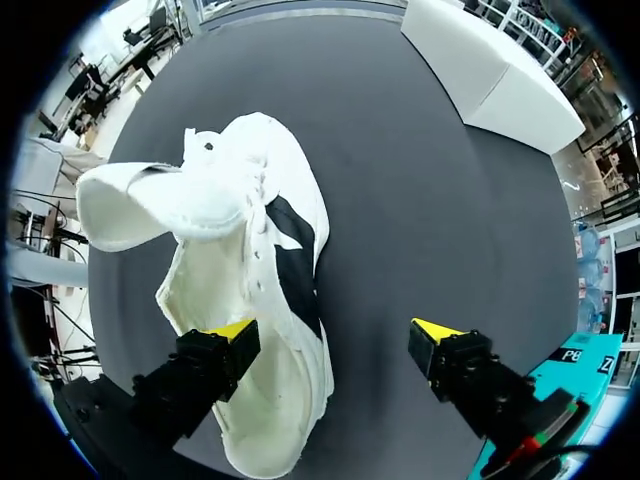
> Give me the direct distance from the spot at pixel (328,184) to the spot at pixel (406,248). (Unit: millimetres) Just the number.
101
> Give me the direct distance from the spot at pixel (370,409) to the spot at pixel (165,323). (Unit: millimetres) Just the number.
247
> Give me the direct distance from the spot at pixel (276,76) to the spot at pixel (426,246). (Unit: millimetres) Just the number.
327
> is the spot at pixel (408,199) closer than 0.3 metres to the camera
yes
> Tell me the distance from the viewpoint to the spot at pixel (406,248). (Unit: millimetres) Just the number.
199
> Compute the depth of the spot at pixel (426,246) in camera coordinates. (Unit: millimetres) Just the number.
201
